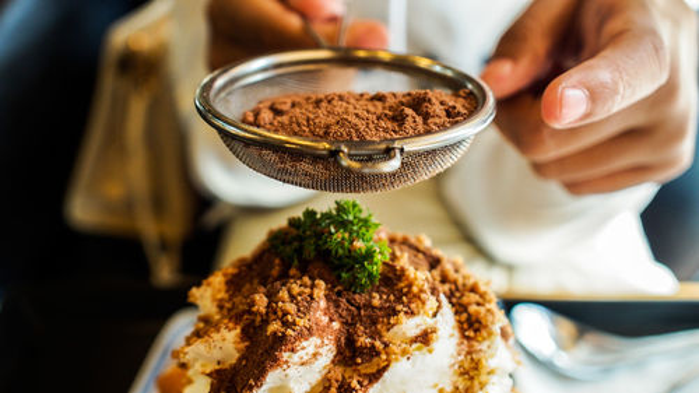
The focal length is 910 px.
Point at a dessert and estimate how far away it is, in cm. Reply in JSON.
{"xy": [343, 316], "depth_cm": 30.1}
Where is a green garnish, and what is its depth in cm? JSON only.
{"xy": [334, 244], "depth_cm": 30.5}
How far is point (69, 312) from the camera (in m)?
0.42
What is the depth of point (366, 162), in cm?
27.8
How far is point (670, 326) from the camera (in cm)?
43.0
